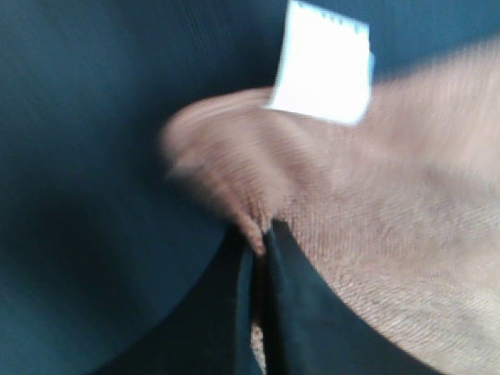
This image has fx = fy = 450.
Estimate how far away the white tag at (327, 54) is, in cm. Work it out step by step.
Physical span ≈ 3.3 cm
Endpoints: (315, 116), (336, 14)
Apparent span = √((336 - 315)² + (116 - 14)²) = 104 px
Distance from the camera = focal length × physical span / apparent span = 450 × 3.3 / 104 = 14.3 cm
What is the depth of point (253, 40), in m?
0.143
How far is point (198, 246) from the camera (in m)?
0.147
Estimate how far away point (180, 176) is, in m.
0.142
